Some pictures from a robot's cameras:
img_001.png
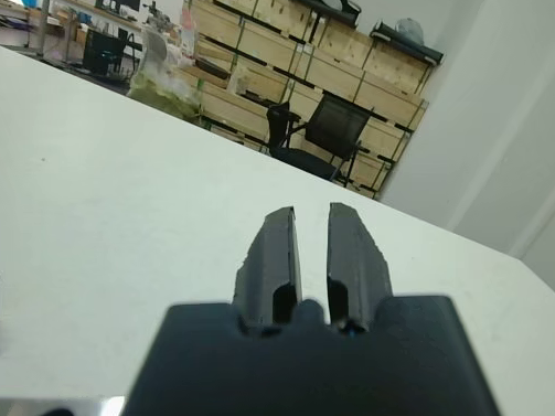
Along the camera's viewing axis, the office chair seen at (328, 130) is 2.3 m out.
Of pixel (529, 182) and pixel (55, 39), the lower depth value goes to pixel (529, 182).
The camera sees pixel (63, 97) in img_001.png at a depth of 0.5 m.
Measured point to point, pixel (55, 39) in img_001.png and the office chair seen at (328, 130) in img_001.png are 3.1 m apart.
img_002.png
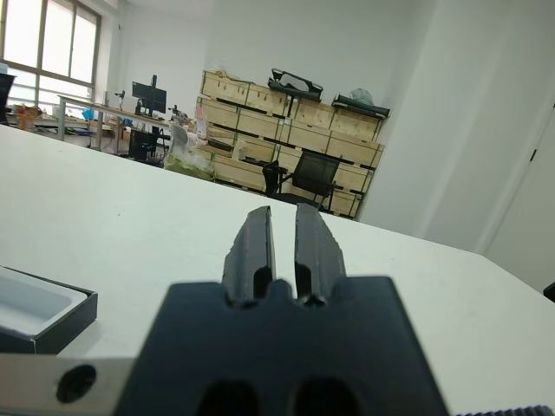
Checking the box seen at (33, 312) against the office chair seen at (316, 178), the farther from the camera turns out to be the office chair.
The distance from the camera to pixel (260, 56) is 3.0 m.
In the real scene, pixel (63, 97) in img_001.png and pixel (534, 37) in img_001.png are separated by 2.7 m, point to point.
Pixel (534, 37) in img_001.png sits 2.0 m from the camera.
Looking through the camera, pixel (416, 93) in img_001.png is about 2.6 m away.
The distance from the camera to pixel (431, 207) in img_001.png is 2.5 m.
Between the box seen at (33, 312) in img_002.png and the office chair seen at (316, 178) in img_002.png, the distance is 2.3 m.
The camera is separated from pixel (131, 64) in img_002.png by 3.5 m.
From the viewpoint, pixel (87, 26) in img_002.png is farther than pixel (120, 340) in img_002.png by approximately 3.6 m.
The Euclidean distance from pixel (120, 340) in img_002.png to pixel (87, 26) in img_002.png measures 5.5 m.
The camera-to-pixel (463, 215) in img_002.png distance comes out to 2.4 m.
